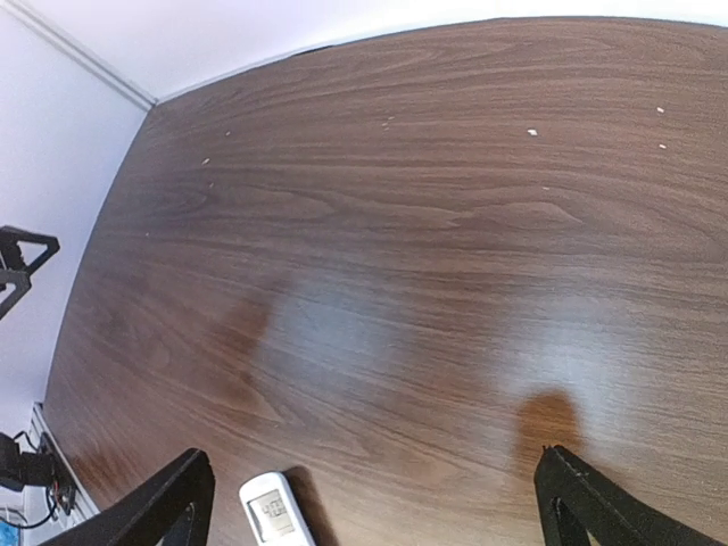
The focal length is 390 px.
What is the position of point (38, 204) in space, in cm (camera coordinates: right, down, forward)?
(-65.9, -13.2, 56.1)

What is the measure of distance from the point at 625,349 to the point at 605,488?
171 mm

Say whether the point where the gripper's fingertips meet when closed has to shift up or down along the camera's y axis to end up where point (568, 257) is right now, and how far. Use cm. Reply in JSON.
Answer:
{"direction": "up", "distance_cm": 6.3}

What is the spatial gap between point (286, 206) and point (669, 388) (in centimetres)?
35.7

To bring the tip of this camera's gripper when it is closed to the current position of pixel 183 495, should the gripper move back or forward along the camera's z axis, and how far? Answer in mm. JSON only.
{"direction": "back", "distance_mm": 19}

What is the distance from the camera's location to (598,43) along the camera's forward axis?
0.27m

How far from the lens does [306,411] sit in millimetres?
288

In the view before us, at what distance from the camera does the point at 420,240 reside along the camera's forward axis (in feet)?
0.96

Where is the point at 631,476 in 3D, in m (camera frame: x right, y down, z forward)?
(0.158, 0.123, 0.171)

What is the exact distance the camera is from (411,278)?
28.6 cm

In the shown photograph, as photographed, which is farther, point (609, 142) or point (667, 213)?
point (609, 142)

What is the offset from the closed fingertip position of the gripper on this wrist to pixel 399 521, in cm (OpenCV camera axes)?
(1.9, 11.7, 13.4)

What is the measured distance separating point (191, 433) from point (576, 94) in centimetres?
47.6

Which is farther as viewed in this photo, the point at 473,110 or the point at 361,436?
the point at 473,110

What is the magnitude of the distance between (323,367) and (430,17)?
1.348 ft

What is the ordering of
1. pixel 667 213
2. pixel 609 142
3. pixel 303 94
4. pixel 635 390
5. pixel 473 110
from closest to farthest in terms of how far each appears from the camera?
1. pixel 635 390
2. pixel 667 213
3. pixel 609 142
4. pixel 473 110
5. pixel 303 94

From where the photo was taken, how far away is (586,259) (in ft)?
0.76

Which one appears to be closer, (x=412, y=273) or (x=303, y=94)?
(x=412, y=273)

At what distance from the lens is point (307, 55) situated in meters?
0.47

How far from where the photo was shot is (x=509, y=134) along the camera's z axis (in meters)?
0.29

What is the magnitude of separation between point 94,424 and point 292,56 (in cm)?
60.6

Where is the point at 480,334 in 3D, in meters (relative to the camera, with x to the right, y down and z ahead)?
(0.074, 0.043, 0.248)

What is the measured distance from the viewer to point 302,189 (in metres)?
0.37

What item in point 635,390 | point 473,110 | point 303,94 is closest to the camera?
point 635,390

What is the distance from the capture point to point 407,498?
23.0 centimetres

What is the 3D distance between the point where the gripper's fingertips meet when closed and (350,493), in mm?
190

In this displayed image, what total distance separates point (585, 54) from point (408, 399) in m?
0.34
